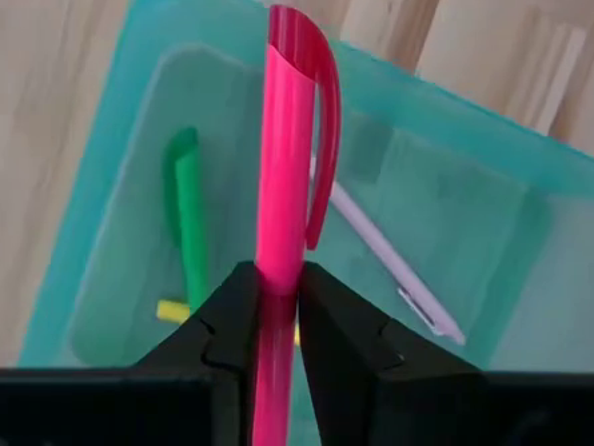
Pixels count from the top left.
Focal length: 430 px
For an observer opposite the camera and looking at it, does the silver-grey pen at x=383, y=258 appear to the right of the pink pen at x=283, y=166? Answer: no
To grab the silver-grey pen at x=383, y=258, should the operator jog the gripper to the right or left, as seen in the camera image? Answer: right
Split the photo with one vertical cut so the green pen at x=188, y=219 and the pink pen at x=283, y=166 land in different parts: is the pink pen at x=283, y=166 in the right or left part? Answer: right
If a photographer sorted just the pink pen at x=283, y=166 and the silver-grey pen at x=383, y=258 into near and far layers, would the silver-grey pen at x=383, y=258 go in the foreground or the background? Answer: the background
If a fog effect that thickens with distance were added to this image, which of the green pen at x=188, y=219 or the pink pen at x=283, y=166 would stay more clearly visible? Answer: the pink pen
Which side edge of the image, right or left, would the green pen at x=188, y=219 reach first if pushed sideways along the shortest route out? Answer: left
